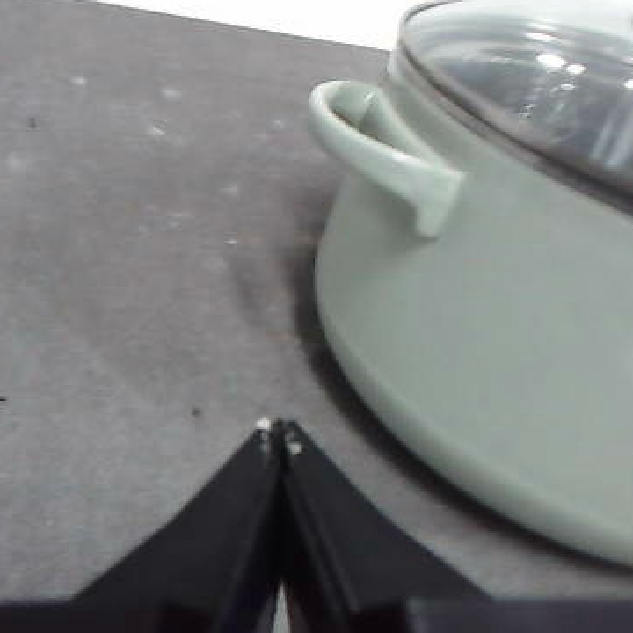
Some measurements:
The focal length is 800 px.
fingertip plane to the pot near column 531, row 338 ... 11.4 cm
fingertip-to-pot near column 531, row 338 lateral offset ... 7.9 cm to the right
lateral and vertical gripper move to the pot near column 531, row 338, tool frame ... 7.9 cm to the right, 3.1 cm down
